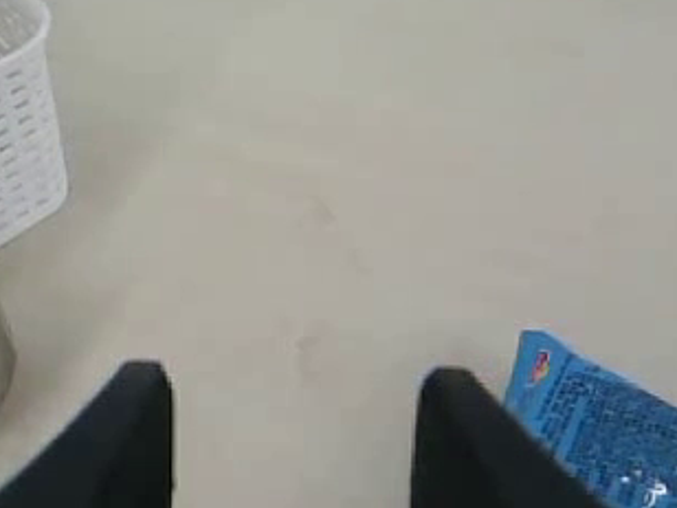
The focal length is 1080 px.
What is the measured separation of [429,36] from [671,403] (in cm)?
19.6

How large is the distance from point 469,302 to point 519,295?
1.8cm

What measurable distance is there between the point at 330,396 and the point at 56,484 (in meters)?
0.292

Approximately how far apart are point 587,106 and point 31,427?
256mm

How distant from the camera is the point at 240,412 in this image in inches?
14.74

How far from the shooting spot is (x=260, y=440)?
36.8 cm

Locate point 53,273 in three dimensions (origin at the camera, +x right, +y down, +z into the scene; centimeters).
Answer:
(-10.9, 0.8, 41.1)

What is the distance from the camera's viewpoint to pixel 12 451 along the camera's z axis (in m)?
0.366

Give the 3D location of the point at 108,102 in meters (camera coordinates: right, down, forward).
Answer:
(-0.101, -0.066, 0.466)

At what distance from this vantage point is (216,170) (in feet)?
1.446

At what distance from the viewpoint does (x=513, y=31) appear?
485mm

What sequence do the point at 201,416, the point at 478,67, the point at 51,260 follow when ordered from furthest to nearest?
the point at 478,67, the point at 51,260, the point at 201,416

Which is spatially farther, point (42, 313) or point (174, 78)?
point (174, 78)

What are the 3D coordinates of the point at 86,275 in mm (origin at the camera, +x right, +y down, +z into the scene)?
(-96, 8, 410)

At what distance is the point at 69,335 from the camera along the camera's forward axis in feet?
1.291

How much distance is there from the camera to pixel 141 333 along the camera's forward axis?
394 millimetres

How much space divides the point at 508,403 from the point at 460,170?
0.372ft

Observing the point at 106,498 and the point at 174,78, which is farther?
the point at 174,78

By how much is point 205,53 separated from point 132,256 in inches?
4.53

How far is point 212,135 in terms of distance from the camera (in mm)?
452

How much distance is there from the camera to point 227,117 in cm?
45.8

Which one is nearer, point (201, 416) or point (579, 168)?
point (201, 416)

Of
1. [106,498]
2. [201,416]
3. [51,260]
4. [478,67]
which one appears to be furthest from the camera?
[478,67]
